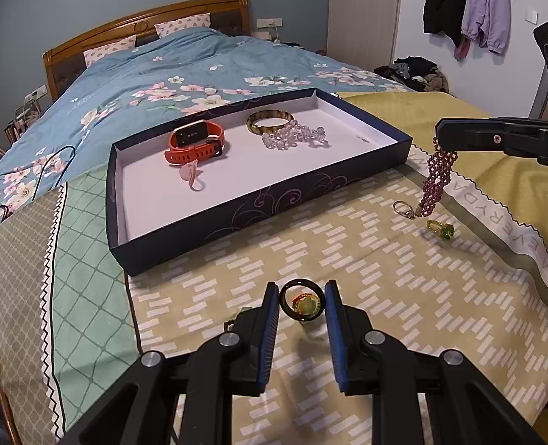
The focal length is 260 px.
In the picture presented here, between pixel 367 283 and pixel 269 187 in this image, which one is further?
pixel 269 187

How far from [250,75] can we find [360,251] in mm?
916

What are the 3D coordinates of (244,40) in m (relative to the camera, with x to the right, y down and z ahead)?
(-0.237, -1.261, 1.496)

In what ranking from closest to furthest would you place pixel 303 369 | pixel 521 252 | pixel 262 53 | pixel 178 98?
1. pixel 303 369
2. pixel 521 252
3. pixel 178 98
4. pixel 262 53

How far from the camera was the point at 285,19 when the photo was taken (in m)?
1.915

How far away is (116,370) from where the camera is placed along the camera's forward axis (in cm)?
12.1

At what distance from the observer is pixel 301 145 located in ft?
0.937

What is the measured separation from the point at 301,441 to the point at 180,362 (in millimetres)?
81

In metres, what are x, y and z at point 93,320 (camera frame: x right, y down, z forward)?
(-0.132, 0.069, 0.145)

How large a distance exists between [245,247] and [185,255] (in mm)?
45

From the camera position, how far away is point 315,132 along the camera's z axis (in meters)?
0.290

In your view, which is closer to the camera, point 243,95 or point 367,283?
point 367,283

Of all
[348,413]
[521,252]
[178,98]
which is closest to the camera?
[348,413]

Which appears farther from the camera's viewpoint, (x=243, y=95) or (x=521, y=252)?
(x=243, y=95)

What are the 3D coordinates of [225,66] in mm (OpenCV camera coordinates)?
(-230, -681, 991)

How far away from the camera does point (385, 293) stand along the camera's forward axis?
15.6cm

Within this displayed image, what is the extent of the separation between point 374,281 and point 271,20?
256.2cm

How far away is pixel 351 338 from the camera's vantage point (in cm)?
7.9

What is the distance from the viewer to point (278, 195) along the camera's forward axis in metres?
0.197

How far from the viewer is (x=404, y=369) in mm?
58

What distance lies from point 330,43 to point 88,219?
2786 millimetres

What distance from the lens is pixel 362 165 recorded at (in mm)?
224

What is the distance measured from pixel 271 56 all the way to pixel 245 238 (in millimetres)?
1211
